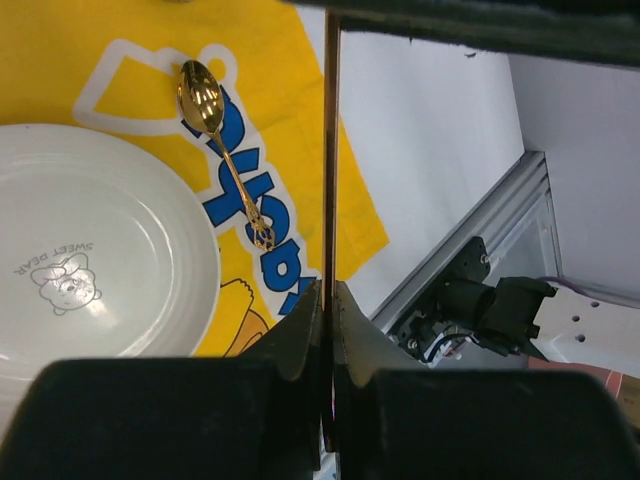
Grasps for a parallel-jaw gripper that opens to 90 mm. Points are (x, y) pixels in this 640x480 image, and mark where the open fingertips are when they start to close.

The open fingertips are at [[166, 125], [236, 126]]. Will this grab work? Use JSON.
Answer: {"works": false, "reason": "slips"}

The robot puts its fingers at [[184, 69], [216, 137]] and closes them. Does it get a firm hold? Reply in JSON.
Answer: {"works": false, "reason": "finger_hits_object"}

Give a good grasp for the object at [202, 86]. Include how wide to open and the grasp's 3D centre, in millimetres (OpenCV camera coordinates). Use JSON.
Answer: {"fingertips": [[162, 96], [234, 97]], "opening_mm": 55, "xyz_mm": [-93, -107, 290]}

